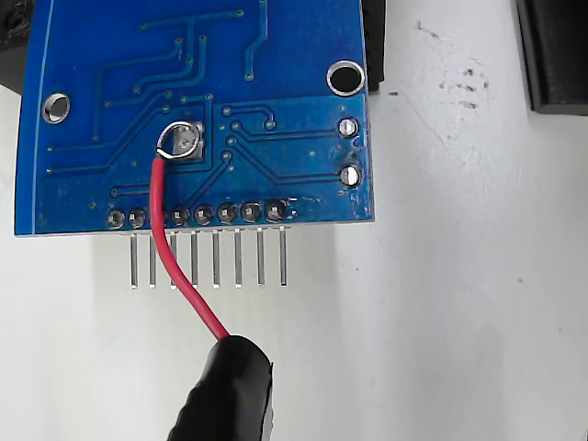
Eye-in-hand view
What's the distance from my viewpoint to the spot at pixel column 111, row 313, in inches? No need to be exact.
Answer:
9 in.
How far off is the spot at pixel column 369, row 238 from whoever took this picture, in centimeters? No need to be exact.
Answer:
21 cm.
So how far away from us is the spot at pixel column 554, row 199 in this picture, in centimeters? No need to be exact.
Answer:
21 cm.
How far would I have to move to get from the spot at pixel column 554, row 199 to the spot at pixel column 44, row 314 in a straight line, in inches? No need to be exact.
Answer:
8 in.
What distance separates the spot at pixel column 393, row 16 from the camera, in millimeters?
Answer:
220 mm.
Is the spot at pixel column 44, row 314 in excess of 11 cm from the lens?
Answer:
Yes.
